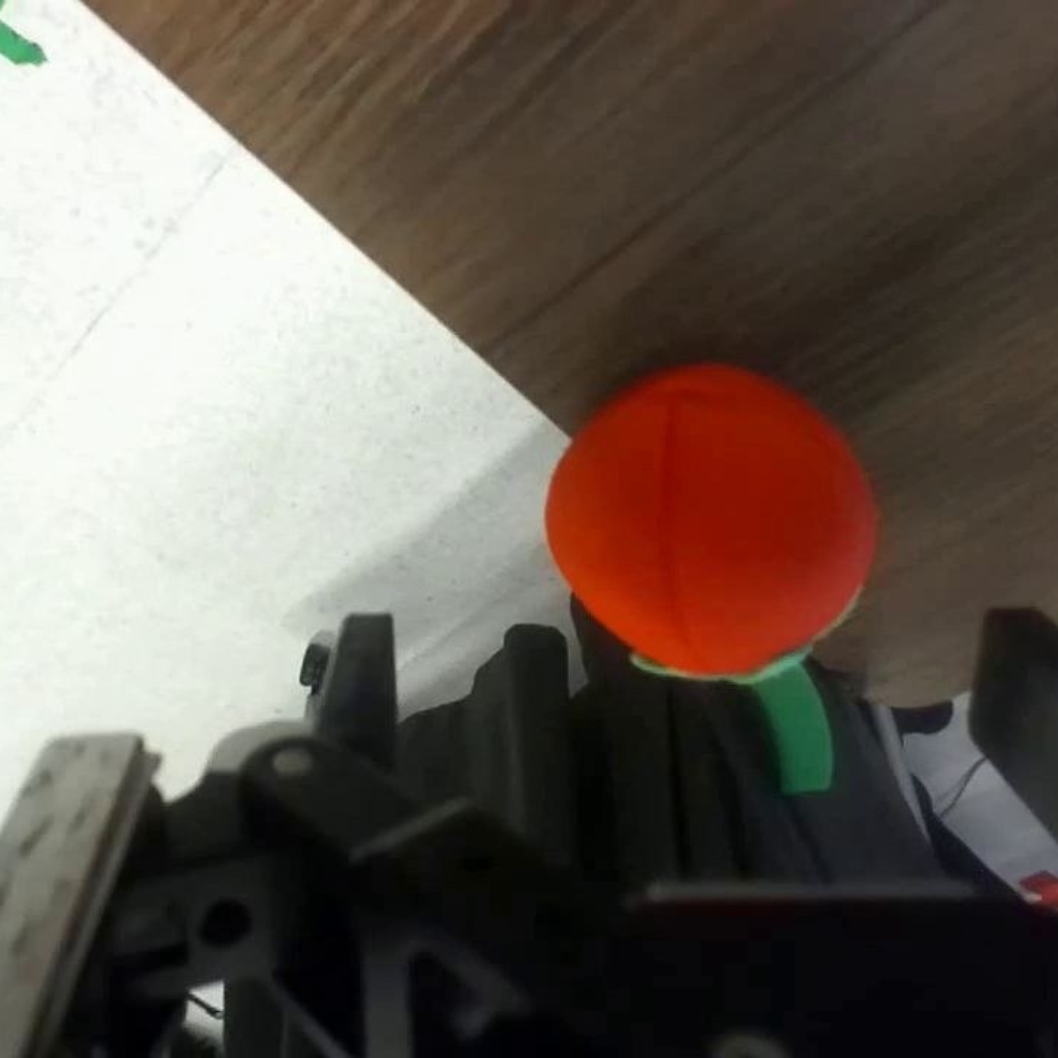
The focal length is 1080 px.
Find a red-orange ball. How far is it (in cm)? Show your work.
Location: (711, 512)
Endpoints: (601, 409), (822, 630)
Size in pixels = sqrt((822 - 601)^2 + (630 - 409)^2) = 313 px
Actual size ≈ 5.1 cm
Depth = focal length * actual size / size in pixels = 1080 * 5.1 / 313 = 17.6 cm
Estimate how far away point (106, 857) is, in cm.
9.6
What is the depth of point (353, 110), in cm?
16.0
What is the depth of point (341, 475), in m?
1.16
